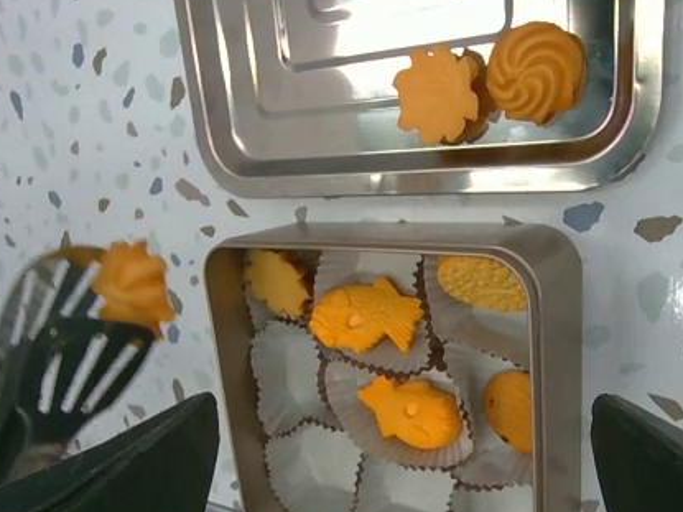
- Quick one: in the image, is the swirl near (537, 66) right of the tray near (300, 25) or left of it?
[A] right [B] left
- A
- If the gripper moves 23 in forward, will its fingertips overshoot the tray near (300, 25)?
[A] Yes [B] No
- A
